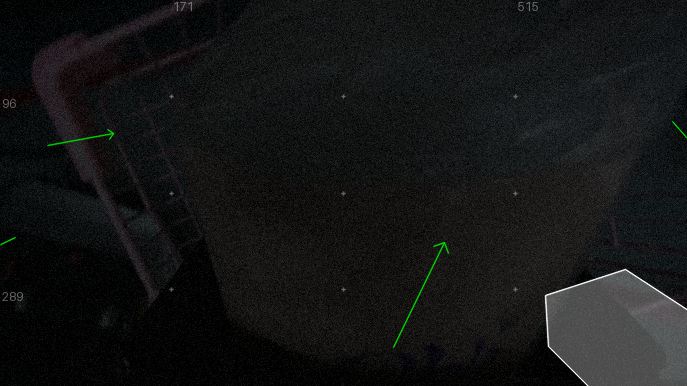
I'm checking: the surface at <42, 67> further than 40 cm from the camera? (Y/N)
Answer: N
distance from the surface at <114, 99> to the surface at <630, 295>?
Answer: 100.7 cm
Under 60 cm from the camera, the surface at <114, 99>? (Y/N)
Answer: N
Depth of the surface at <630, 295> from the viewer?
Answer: 33.3 cm
